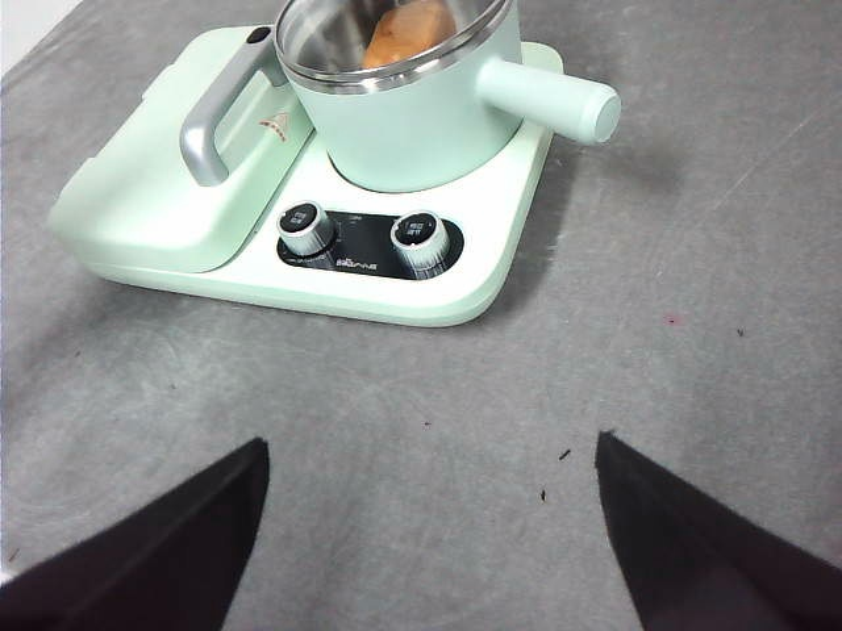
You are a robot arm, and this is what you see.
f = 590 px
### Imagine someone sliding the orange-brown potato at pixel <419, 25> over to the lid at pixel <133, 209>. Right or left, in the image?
left

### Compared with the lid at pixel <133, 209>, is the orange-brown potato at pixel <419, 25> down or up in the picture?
up

